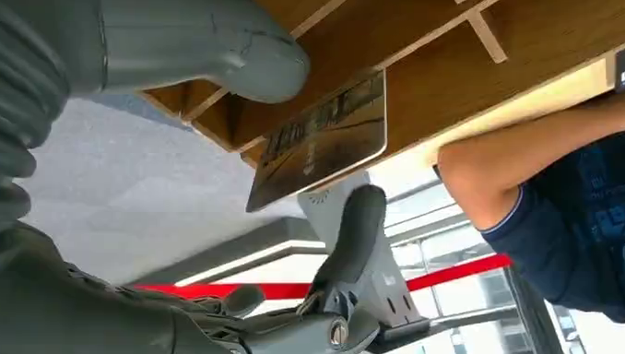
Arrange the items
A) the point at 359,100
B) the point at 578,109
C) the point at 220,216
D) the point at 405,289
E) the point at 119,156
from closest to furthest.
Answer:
the point at 359,100 < the point at 578,109 < the point at 405,289 < the point at 119,156 < the point at 220,216

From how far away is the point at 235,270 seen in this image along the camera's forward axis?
323.9 centimetres

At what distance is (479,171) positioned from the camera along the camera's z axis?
52.8 cm

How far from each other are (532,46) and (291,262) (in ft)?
10.879

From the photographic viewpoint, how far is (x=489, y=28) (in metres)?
0.121

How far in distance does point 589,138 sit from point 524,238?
0.162m

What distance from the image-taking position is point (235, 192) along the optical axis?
2.482 meters

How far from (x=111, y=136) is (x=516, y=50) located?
1.829 metres

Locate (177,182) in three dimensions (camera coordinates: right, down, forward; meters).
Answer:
(-0.753, 0.035, 2.201)

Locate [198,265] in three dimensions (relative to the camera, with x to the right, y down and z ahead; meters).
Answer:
(-0.973, 0.753, 3.360)

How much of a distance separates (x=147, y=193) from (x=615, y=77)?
2.185m

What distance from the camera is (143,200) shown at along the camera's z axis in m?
2.273

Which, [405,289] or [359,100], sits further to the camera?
[405,289]

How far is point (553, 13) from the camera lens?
0.127m

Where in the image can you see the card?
(321,137)

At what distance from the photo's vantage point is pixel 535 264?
0.620 metres

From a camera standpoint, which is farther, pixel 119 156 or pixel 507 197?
pixel 119 156

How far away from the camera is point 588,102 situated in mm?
517
